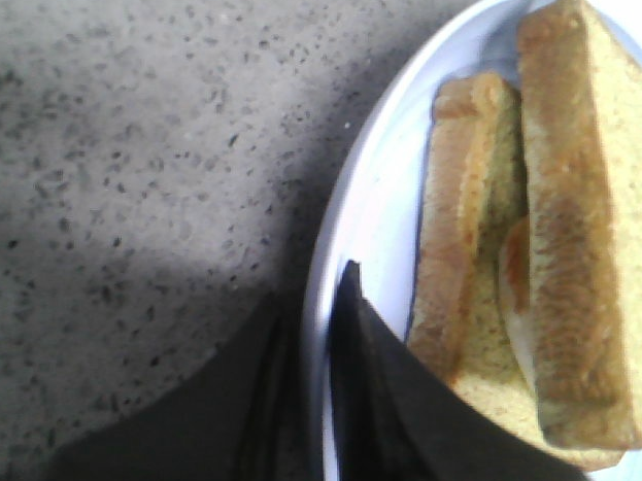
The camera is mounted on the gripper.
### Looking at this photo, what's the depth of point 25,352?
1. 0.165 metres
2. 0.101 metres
2

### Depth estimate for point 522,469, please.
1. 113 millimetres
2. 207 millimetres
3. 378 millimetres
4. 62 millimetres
4

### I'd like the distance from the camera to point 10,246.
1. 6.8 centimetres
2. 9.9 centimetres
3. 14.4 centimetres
2

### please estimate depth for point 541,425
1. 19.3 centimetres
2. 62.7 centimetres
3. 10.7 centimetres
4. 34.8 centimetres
3

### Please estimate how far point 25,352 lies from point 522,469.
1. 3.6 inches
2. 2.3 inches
1

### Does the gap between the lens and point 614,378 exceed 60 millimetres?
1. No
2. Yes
2

